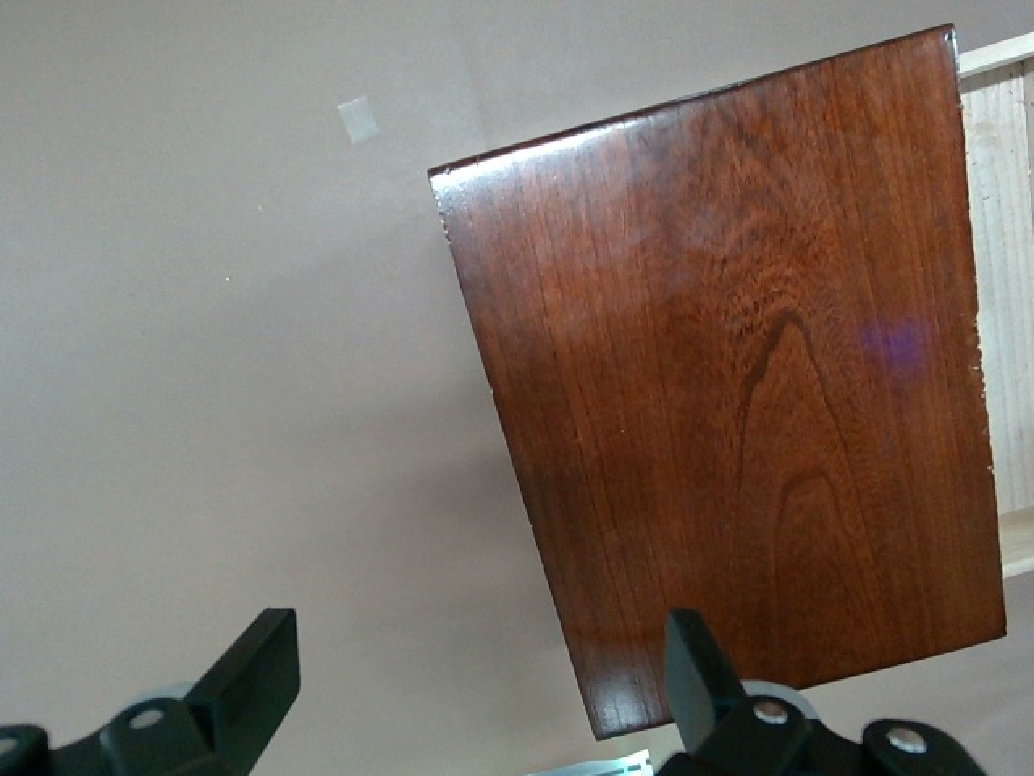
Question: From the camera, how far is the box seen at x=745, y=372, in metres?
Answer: ~0.326 metres

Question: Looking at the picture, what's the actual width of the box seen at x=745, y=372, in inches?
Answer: ~9.9 inches

